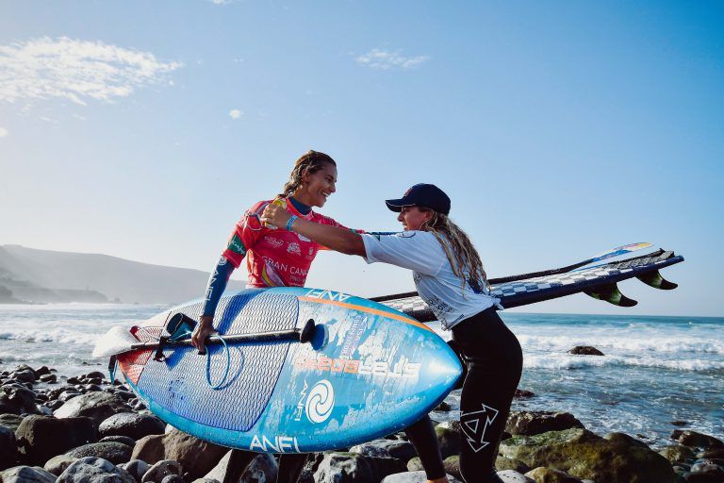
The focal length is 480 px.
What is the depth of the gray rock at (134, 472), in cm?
409.0
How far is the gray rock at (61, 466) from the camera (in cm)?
395.3
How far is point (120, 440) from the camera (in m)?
5.137
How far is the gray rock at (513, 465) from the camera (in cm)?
506.6
